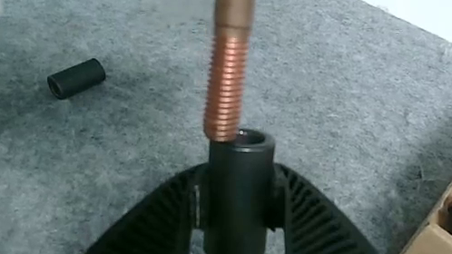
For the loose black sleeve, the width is 19 millimeters.
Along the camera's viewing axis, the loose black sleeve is 278 millimeters out.
